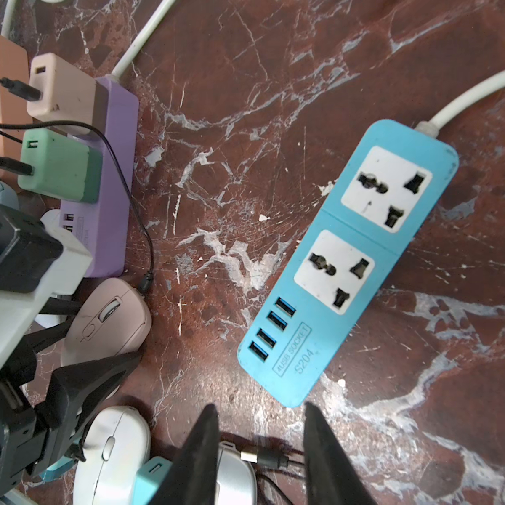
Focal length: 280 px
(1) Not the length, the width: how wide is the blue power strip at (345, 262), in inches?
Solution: ~1.9 inches
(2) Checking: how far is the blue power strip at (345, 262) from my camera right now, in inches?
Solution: ~6.2 inches
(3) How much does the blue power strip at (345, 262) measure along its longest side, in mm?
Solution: ~159 millimetres
